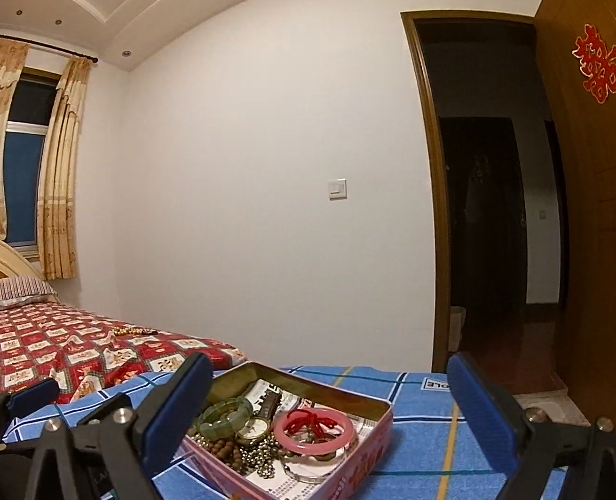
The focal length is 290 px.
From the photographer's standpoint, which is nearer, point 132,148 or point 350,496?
point 350,496

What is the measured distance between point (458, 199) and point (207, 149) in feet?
7.262

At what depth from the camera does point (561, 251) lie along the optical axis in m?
2.059

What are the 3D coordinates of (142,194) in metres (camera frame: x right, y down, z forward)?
(-1.233, -0.431, 1.875)

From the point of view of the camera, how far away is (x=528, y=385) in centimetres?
113.8

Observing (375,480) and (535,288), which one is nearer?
(375,480)

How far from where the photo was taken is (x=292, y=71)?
1.398 meters

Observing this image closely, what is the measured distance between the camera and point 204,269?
165.9 centimetres

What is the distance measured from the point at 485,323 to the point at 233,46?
10.333 feet

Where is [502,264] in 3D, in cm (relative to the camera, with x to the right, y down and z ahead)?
(186.7, 10.9, 232.5)

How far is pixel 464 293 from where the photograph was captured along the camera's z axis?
2.476m

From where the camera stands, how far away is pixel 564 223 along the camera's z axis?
2.018 metres

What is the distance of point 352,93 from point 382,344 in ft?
4.093

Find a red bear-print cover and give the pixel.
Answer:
[52,356]

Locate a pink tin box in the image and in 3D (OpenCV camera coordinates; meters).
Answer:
(335, 493), at (0.016, 0.167, 0.146)

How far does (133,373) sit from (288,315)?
3.551 ft

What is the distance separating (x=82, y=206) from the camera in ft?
5.885

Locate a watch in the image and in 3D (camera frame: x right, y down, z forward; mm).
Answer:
(259, 422), at (-51, 170, 249)

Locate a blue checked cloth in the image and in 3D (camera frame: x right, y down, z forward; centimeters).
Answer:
(429,493), at (9.0, 18.5, 14.6)

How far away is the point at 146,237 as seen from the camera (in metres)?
1.869

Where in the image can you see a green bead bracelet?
(225, 414)

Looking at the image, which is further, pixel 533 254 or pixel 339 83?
pixel 533 254

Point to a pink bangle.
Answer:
[314, 440]
